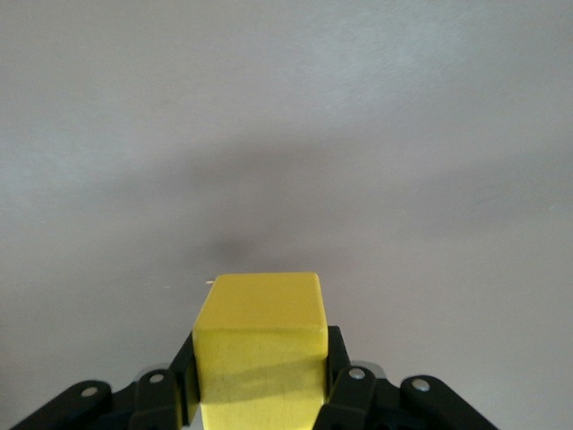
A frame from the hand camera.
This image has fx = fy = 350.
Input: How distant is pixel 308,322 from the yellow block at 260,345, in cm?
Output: 2.0
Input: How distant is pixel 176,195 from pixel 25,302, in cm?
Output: 21.2
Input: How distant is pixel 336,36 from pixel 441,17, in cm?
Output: 8.0
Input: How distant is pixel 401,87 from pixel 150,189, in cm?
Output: 23.4
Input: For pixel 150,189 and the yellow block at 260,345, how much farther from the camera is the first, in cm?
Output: 18.7
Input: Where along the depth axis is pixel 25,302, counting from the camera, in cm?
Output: 36.2
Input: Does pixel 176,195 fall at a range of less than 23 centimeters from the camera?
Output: nope
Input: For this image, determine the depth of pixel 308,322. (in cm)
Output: 13.1
